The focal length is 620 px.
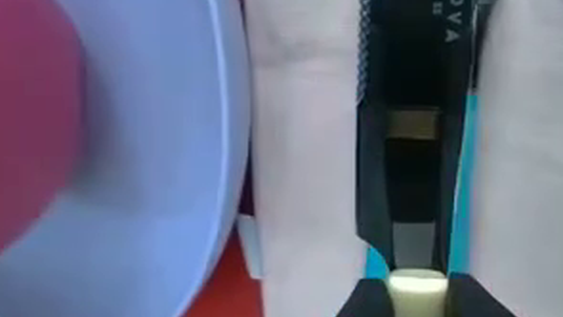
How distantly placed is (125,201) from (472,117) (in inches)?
6.24

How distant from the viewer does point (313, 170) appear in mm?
203

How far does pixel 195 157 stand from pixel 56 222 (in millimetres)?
100

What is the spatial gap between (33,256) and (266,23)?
0.181 metres

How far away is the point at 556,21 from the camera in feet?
0.488

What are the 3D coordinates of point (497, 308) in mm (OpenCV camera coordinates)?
(31, 21, 85)

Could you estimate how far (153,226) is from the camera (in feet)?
0.858

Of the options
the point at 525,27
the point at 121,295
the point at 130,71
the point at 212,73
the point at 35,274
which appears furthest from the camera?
the point at 35,274

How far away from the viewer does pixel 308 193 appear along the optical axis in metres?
0.206

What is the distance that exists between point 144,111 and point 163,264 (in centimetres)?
6.2

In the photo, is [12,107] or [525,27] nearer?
[525,27]

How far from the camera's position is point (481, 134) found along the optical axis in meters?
0.167

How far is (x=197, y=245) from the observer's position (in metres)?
0.238

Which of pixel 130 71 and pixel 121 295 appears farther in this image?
pixel 121 295

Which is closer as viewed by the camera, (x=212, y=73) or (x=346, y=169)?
(x=346, y=169)

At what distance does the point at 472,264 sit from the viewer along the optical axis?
17.9 centimetres

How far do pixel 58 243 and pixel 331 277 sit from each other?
0.152 meters

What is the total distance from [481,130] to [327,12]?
0.192ft

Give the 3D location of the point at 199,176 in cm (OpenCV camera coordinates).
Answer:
(-3.0, 0.7, 23.5)

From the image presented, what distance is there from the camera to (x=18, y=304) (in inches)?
12.04

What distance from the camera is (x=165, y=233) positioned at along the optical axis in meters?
0.257

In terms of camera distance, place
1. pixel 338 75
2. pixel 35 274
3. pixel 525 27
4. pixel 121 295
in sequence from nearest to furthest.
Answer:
pixel 525 27 < pixel 338 75 < pixel 121 295 < pixel 35 274

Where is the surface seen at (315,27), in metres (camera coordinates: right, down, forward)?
(0.011, -0.040, 0.191)
